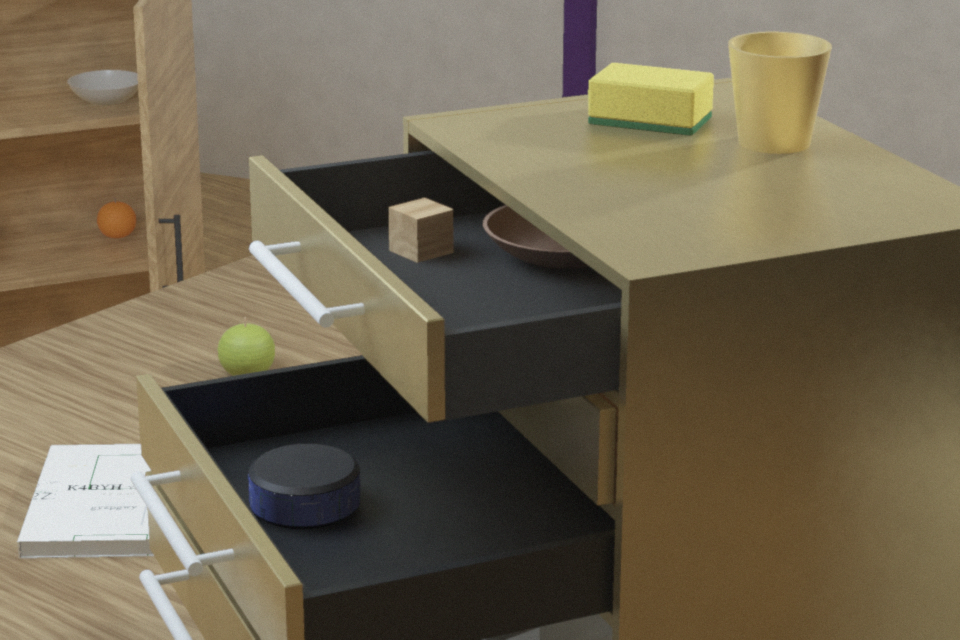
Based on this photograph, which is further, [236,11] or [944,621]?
[236,11]

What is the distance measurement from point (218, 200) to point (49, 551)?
3.129m

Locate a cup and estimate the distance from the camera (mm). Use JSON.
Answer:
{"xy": [777, 88], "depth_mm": 1627}

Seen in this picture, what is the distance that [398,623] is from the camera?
4.726ft

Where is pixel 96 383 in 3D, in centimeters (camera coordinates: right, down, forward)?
(-41.7, 6.9, 232.8)

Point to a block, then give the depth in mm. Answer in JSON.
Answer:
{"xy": [421, 230], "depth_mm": 1658}

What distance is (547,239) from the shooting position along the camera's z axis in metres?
1.703

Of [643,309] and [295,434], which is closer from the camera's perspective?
[643,309]

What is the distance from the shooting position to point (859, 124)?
456.5 cm

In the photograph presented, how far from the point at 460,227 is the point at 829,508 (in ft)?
1.304

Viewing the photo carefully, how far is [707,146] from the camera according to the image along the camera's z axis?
1.672 meters

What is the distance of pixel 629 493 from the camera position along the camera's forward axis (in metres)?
1.458

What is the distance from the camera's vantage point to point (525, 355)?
1407 mm

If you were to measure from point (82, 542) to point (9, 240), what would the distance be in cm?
206.5

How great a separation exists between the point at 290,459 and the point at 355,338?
18.2 cm

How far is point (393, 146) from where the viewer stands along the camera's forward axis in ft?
16.441

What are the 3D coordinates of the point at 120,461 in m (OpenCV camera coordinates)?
(-0.353, 0.139, 2.107)

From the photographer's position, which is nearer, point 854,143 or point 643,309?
point 643,309

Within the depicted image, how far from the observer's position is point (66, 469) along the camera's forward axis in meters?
2.090
